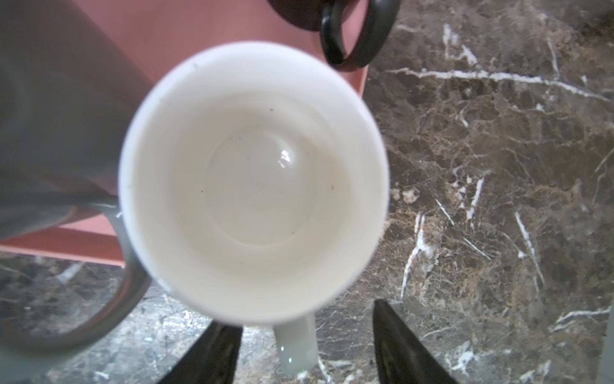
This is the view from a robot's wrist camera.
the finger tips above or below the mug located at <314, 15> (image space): Below
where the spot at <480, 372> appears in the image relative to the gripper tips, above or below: Below
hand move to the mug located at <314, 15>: 0.4 centimeters right / 12.1 centimeters up / 11.3 centimeters forward
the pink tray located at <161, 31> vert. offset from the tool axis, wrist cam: 11.1 centimeters up
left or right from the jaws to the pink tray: Left
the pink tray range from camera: 13.4 centimeters
